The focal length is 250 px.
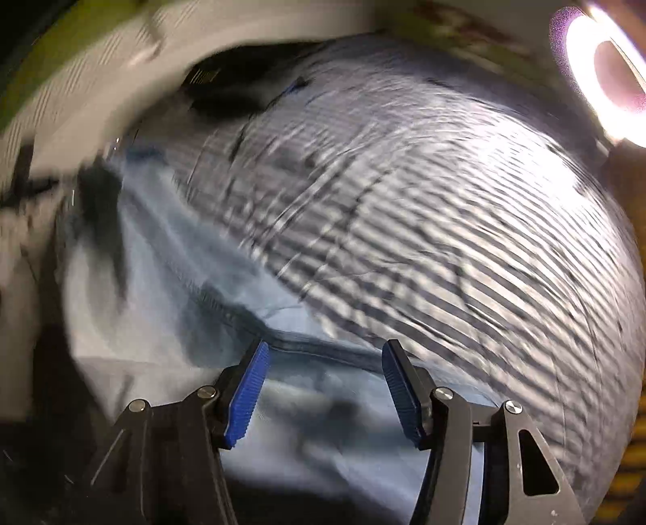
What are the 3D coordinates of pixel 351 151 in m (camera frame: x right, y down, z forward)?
(0.039, -0.179, 0.312)

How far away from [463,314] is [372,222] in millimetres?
132

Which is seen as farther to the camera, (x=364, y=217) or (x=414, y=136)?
(x=414, y=136)

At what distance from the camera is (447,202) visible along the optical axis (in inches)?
10.37

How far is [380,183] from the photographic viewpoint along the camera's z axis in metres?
0.28

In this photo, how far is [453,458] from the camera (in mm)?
45

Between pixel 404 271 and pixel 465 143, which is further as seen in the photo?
pixel 465 143

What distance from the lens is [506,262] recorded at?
8.80 inches

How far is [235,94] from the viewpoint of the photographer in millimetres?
354

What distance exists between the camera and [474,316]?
8.06 inches

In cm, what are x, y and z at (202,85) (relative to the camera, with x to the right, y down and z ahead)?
(-24.2, -39.1, 34.1)

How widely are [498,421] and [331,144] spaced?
36.2cm

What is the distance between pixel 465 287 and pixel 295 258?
0.563 feet

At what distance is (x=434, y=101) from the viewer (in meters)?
0.39

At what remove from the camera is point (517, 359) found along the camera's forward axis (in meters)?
0.18

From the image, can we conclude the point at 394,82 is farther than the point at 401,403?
Yes

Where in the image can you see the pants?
(170, 307)

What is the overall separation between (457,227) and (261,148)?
0.29 m
